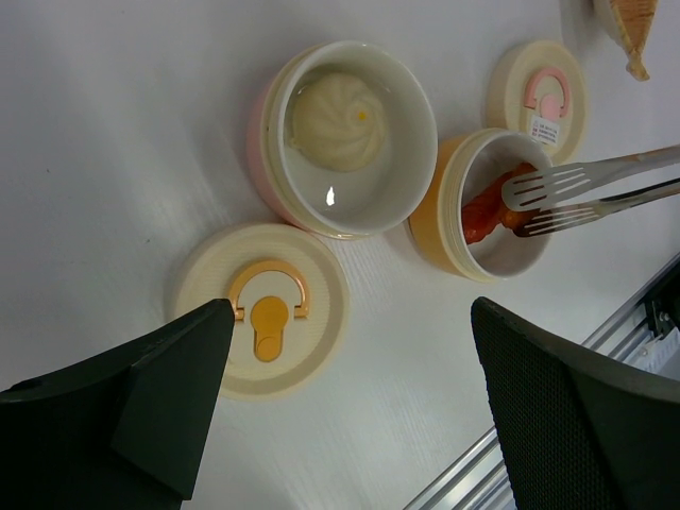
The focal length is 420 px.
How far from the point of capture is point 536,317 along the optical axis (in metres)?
0.418

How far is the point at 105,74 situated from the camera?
21.9cm

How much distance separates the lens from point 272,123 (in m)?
0.217

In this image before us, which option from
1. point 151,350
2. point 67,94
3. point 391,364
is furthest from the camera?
point 391,364

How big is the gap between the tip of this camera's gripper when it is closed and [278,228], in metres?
0.123

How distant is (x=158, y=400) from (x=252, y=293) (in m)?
0.161

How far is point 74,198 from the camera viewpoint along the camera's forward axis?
21.9 cm

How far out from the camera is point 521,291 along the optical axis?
0.403m

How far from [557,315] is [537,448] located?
0.385 metres

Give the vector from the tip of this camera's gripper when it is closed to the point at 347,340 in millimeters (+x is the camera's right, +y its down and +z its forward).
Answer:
(1, 45, 163)

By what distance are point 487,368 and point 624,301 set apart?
470 mm

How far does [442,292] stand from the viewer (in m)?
0.352

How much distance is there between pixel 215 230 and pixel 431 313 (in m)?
0.191

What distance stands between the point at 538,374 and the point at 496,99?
31.0 cm

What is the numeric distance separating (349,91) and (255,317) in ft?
0.477

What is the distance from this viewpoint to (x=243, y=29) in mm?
251

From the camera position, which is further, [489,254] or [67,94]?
[489,254]

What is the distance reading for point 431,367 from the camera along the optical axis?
14.05 inches

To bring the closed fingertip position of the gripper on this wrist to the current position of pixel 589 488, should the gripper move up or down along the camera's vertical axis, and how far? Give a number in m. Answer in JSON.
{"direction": "down", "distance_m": 0.023}

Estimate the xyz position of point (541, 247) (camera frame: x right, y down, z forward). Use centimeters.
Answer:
(15.5, -0.7, 32.7)

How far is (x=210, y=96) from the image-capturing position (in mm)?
246

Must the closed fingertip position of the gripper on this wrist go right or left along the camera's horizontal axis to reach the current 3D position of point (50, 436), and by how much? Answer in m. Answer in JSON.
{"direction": "left", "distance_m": 0.046}

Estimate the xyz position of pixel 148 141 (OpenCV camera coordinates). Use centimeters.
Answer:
(-11.1, -6.4, 23.3)

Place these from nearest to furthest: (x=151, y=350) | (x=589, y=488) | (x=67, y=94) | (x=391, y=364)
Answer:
1. (x=589, y=488)
2. (x=151, y=350)
3. (x=67, y=94)
4. (x=391, y=364)

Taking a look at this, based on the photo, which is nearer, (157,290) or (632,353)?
(157,290)

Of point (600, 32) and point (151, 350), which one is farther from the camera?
point (600, 32)

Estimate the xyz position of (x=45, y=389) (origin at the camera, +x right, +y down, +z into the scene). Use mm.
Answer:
(-51, 23, 70)
